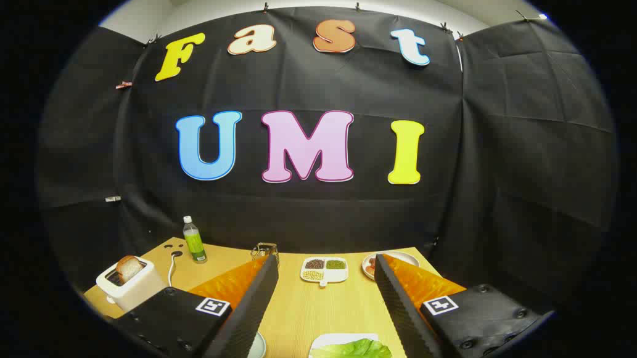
(1) Which is at less depth: the green bottle at (195, 241) or the wooden table at (300, 315)?
Solution: wooden table
(2) How much is the distance from the spot at pixel (404, 140) to the green bottle at (195, 241)? (Unit: millimetres) Digits only.
Solution: 927
(3) I want to know how far the spot at pixel (489, 238) is from the camera. (Unit: millimetres) Digits only.
Solution: 659
(4) Is the spot at pixel (404, 140) out past 1000 mm from the camera?
Solution: No.
(5) Can you tell how far the spot at pixel (404, 278) is from the camera? (Unit: millimetres) Digits only.
Solution: 100
(6) Need depth of the spot at pixel (237, 125) from the camera. (Unit: millimetres) Digits only.
Solution: 728
